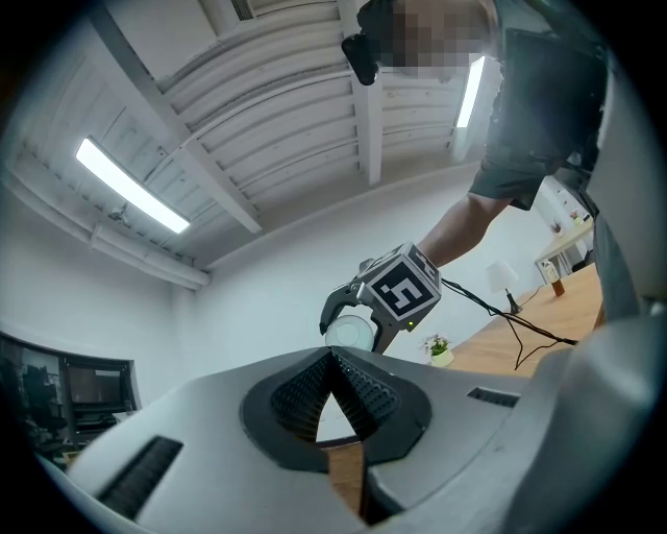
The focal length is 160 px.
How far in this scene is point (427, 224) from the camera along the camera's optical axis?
65.19 inches

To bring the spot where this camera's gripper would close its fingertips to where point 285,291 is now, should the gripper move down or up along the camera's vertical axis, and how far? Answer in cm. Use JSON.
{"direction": "down", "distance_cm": 26.4}

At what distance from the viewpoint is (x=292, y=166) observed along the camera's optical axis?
1533 millimetres

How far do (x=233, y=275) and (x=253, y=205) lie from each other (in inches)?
39.38

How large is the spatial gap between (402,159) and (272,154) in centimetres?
170.2

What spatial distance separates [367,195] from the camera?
185.6 centimetres

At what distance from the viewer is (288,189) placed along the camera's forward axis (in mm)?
1771

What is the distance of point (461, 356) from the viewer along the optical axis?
2.034ft

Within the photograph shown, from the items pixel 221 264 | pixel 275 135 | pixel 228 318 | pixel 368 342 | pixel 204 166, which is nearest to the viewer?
pixel 368 342

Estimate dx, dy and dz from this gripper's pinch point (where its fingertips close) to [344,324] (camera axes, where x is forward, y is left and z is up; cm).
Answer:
(21.2, -1.8, -7.5)

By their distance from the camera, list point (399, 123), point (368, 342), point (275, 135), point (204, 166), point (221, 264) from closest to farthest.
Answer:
1. point (368, 342)
2. point (204, 166)
3. point (275, 135)
4. point (399, 123)
5. point (221, 264)

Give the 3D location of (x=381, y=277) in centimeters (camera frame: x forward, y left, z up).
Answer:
(22.9, -7.4, -2.0)

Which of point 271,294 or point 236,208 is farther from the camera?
point 271,294

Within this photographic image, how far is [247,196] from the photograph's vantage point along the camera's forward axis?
1.638 metres

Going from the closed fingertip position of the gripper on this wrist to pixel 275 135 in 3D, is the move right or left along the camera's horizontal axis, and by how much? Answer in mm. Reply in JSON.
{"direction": "left", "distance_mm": 536}

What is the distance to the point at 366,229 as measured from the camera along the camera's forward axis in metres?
1.800

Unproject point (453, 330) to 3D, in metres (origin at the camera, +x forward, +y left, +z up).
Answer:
(1.254, -1.191, -0.644)

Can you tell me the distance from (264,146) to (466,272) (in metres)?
2.432

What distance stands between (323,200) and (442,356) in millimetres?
1895

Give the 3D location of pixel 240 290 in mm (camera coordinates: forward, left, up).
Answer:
(1913, 1221, -347)

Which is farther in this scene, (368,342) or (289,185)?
(289,185)

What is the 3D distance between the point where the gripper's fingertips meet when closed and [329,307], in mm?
235

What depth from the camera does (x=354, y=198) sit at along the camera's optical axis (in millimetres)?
1847

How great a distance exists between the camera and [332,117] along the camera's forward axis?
3.921ft

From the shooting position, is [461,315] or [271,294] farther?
[271,294]

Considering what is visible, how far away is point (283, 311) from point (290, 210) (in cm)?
125.0

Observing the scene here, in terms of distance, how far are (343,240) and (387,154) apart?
127.9cm
